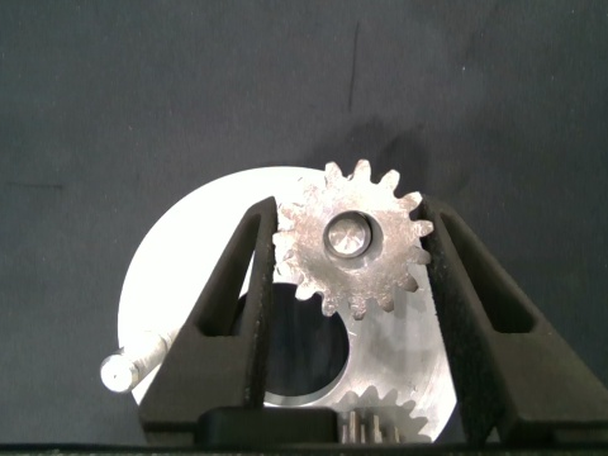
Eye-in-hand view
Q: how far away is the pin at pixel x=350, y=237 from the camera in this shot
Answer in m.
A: Looks like 0.111 metres.
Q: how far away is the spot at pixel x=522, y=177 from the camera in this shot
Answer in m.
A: Looks like 0.145 metres.
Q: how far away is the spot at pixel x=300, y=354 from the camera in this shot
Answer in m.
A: Looks like 0.164 metres.
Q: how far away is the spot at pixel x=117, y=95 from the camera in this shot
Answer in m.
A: Looks like 0.160 metres.
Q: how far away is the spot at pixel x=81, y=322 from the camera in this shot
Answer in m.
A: Looks like 0.176 metres.
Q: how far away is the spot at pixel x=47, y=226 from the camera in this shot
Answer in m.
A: Looks like 0.172 metres.
